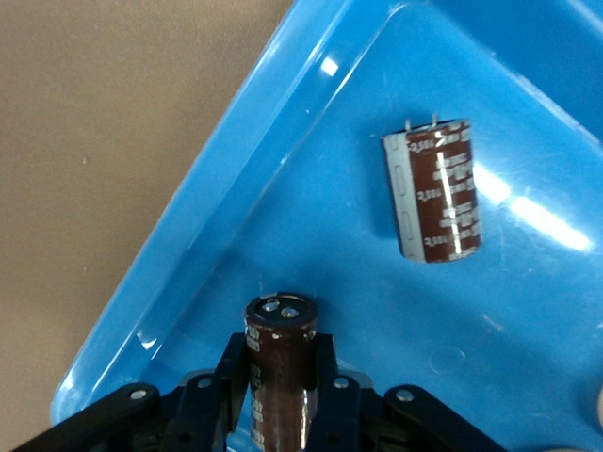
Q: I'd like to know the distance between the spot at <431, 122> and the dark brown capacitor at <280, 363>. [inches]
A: 4 inches
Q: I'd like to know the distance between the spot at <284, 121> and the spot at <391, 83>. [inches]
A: 2 inches
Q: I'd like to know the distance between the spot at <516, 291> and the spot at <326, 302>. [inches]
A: 3 inches
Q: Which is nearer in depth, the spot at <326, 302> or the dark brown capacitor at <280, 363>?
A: The dark brown capacitor at <280, 363>
